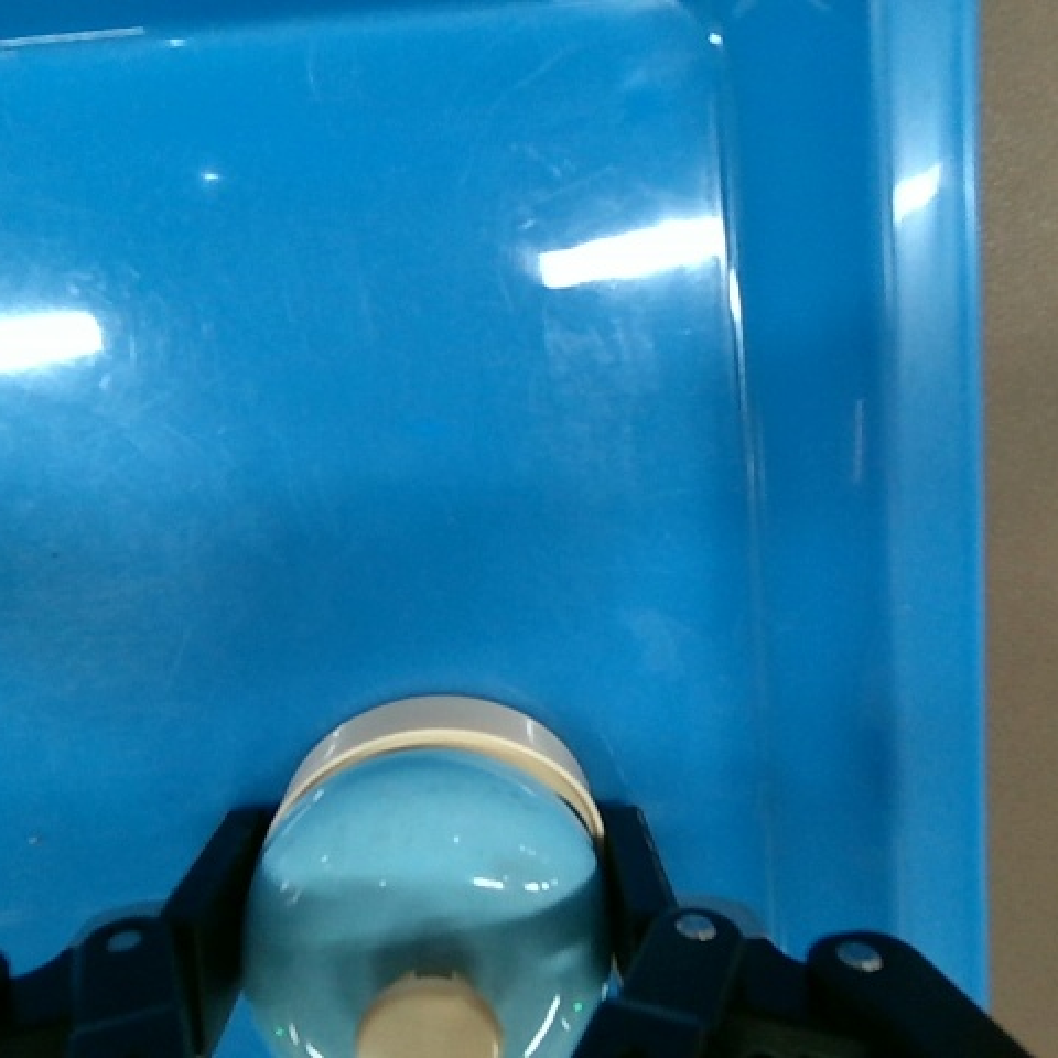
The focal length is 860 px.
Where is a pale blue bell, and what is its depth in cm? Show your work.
Position in the image: (428, 882)
Opposite edges: (254, 877), (605, 877)
Size in the image = 605 - 254 = 351 px
True size ~ 5.2 cm
Depth = focal length * true size / size in the image = 860 * 5.2 / 351 = 12.7 cm
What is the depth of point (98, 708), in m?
0.148
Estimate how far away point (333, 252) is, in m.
0.136
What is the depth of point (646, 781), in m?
0.152
